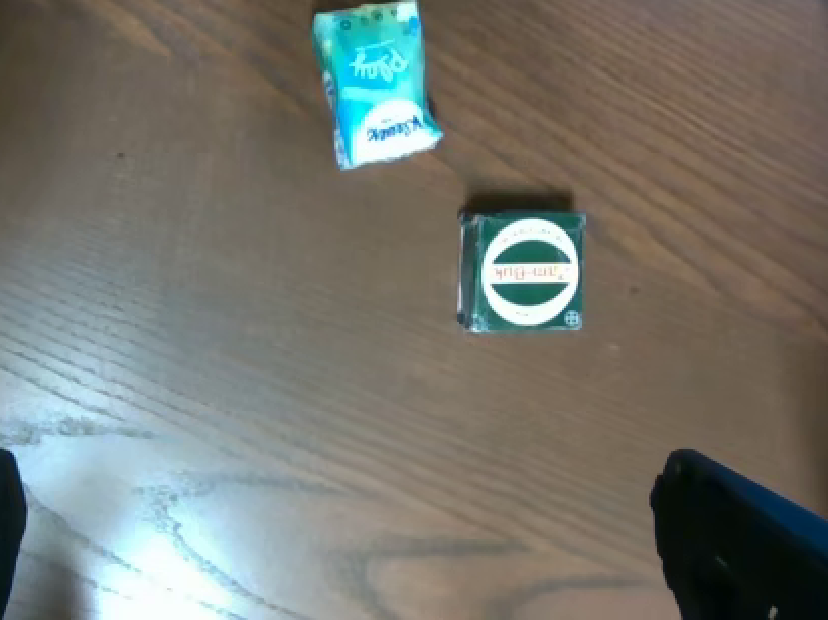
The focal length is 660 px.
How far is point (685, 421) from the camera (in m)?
0.40
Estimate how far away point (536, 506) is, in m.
0.38
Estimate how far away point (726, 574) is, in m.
0.07
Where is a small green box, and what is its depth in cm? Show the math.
Pixel: (522, 246)
Endpoints: (461, 270), (583, 273)
Size in pixels = √((583 − 461)² + (273 − 270)²) = 122 px
Actual size ≈ 6.7 cm
Distance from the camera = focal length × actual size ÷ size in pixels = 660 × 6.7 ÷ 122 = 36.2 cm
